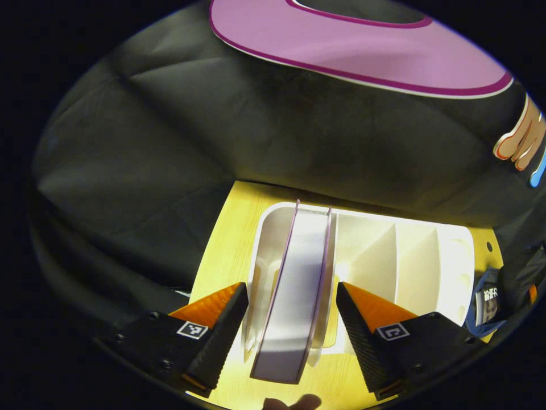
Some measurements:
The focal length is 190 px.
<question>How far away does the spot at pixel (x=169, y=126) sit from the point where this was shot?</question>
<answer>Roughly 23.0 centimetres</answer>
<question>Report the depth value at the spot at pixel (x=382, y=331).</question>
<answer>Roughly 5.3 centimetres</answer>
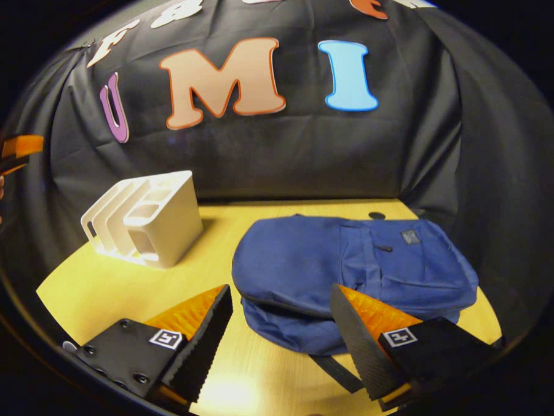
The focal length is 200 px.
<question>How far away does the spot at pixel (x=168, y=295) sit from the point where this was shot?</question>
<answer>Roughly 32.8 centimetres</answer>
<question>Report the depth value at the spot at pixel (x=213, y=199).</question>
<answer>Roughly 69.3 centimetres</answer>
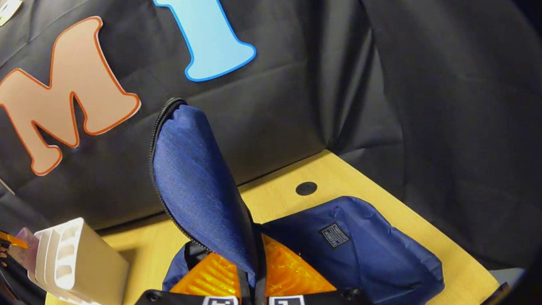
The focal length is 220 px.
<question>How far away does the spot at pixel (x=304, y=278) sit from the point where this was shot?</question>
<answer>Roughly 7.9 centimetres</answer>
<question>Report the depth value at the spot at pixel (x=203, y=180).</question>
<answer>Roughly 8.5 centimetres</answer>
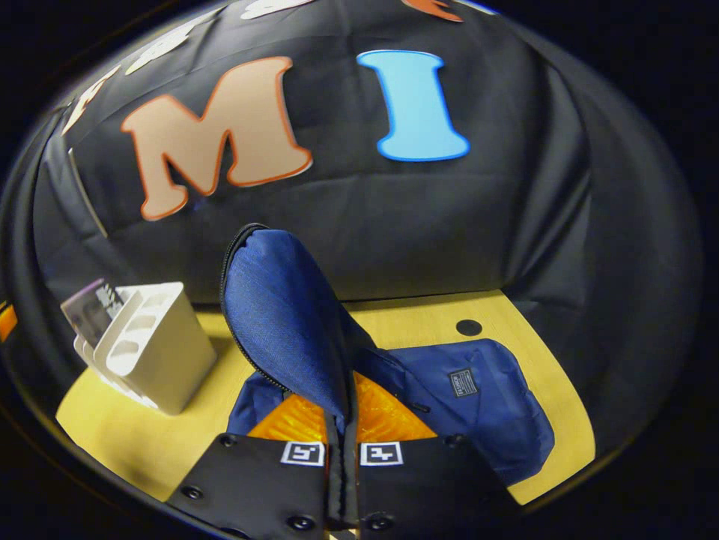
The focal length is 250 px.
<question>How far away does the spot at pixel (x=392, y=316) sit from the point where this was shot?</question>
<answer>Roughly 49.8 centimetres</answer>
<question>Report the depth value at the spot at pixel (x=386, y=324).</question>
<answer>Roughly 47.9 centimetres</answer>
